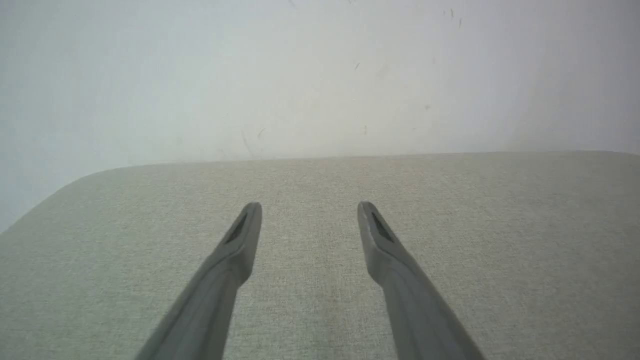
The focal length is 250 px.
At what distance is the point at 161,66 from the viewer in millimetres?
454

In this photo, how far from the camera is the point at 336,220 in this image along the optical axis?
25.5 cm

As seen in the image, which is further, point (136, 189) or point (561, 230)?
point (136, 189)

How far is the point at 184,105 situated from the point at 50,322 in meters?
0.41

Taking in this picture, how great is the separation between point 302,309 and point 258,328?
32 mm

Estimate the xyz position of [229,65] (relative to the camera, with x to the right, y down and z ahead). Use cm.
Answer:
(-16.5, -20.3, 45.7)

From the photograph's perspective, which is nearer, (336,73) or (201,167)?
(201,167)

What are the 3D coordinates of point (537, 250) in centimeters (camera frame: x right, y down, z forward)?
(19.8, 6.8, 21.4)

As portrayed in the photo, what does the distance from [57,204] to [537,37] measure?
0.84 m

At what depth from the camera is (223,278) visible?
6.9cm

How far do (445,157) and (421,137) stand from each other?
0.17 meters

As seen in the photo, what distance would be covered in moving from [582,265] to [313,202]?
251 millimetres

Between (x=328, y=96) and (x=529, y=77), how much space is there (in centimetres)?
41.1

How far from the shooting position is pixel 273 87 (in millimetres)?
482

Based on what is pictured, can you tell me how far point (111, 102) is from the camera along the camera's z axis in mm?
487

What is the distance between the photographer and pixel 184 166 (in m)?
0.40

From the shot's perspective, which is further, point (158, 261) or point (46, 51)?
point (46, 51)

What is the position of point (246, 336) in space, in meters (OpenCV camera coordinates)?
(-0.048, 0.109, 0.164)

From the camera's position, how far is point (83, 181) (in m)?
0.39

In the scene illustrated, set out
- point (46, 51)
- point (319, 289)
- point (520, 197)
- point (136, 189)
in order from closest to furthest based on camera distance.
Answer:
point (319, 289), point (520, 197), point (136, 189), point (46, 51)

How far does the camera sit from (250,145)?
550 mm

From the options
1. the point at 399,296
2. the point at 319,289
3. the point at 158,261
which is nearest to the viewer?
the point at 399,296

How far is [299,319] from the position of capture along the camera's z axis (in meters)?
0.17
